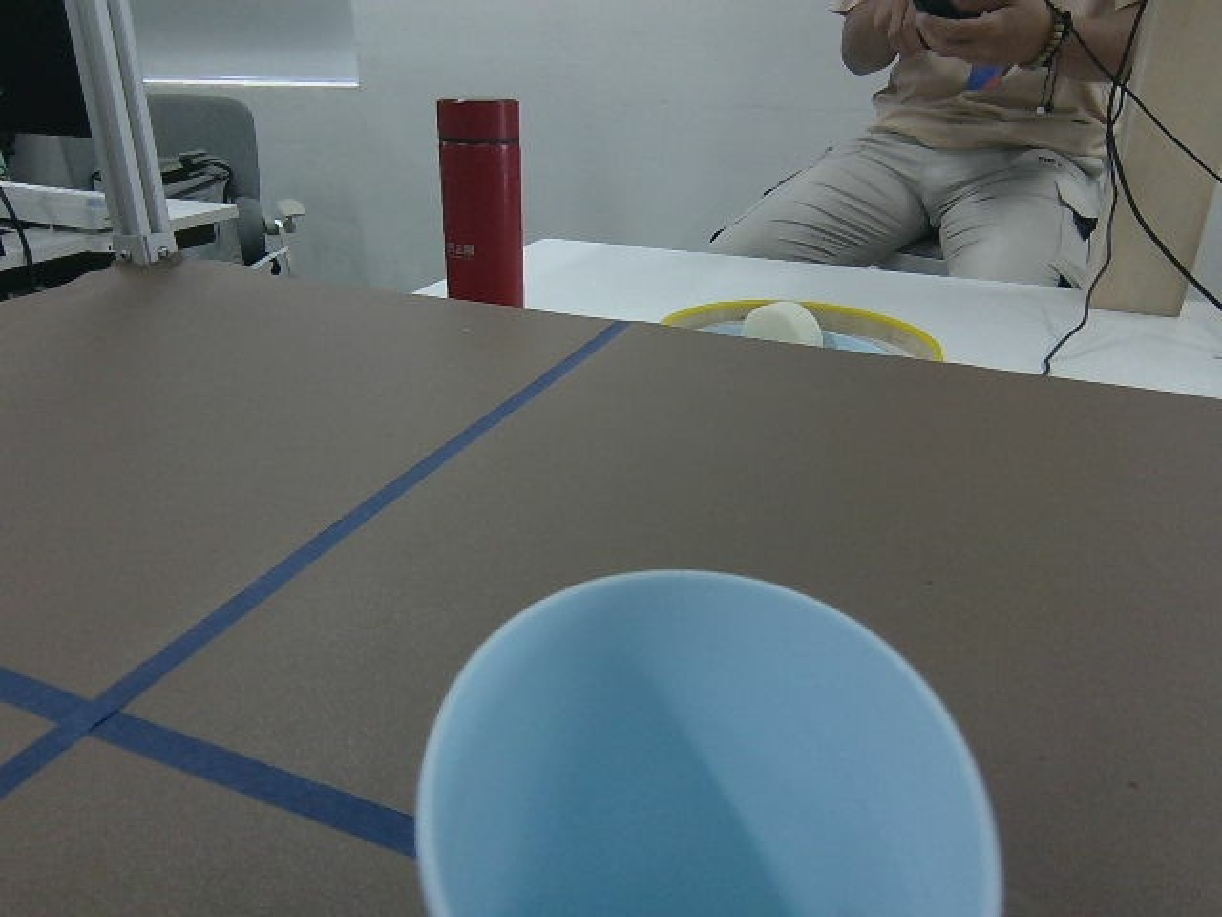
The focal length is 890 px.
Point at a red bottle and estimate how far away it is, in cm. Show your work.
Location: (478, 128)
Edge pixels: (442, 203), (520, 201)
Apparent size = √((520 - 442)² + (203 - 201)²) = 78 px
Physical size ≈ 6.2 cm
Distance = focal length × physical size / apparent size = 890 × 6.2 / 78 = 70.7 cm
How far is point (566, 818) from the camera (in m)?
0.14
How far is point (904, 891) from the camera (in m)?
0.13
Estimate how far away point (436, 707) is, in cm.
24.8
